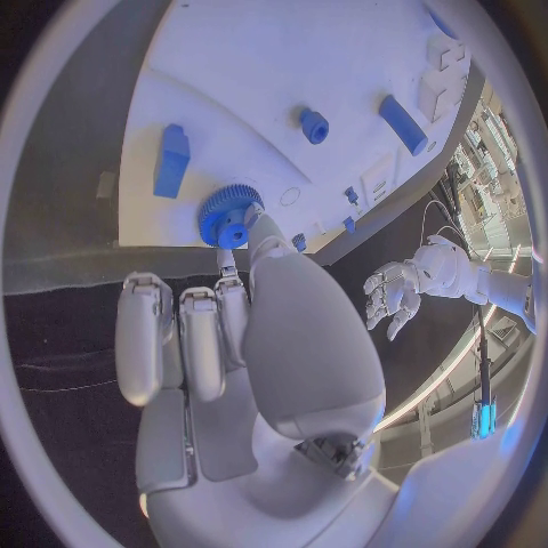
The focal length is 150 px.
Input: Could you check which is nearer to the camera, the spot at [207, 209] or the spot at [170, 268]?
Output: The spot at [207, 209] sits closer.
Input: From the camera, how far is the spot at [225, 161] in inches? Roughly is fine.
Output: Approximately 4 inches.
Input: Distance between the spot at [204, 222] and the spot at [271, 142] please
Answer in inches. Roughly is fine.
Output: It's about 3 inches.
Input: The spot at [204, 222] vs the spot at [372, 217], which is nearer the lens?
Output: Looks like the spot at [204, 222].
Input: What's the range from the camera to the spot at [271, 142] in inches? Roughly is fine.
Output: It's 3 inches away.
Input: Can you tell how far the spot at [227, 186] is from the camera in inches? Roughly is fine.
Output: It's about 4 inches away.
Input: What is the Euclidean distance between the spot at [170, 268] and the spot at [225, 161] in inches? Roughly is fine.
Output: Roughly 5 inches.
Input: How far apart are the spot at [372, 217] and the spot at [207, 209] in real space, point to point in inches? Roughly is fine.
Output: The distance is about 17 inches.
